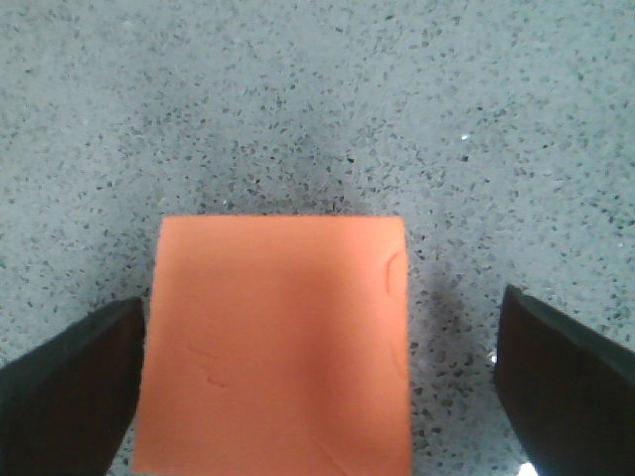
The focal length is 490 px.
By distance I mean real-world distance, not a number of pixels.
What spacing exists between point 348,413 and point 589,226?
0.111 m

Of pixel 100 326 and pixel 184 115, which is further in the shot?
pixel 184 115

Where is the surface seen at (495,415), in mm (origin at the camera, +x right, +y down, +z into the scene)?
(56, 56, 158)

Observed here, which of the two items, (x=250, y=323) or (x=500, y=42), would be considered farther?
(x=500, y=42)

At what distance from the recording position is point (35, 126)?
206 mm

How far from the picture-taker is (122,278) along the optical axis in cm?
18.6

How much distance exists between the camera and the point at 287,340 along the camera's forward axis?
11.3cm

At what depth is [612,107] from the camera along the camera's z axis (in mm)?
173

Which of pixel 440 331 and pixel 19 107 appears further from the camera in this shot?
pixel 19 107

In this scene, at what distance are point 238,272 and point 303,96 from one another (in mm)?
98

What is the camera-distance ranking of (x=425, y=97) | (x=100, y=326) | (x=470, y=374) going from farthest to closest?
(x=425, y=97) > (x=470, y=374) > (x=100, y=326)

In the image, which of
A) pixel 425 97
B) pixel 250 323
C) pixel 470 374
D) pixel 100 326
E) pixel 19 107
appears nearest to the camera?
pixel 100 326

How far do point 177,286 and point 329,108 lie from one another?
100 millimetres

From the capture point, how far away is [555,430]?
3.33 inches

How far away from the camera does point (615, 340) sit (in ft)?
0.517

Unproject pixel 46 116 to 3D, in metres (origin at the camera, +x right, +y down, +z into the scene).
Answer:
(-0.115, -0.051, 0.206)

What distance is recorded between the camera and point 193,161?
0.630 ft

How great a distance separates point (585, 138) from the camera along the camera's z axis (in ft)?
0.564

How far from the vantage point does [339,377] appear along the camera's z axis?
0.361ft

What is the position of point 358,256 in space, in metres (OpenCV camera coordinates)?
(0.010, 0.004, 0.115)

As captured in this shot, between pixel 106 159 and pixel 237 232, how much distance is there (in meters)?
0.105

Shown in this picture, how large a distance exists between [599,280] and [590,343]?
95mm

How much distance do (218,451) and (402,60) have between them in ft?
0.495
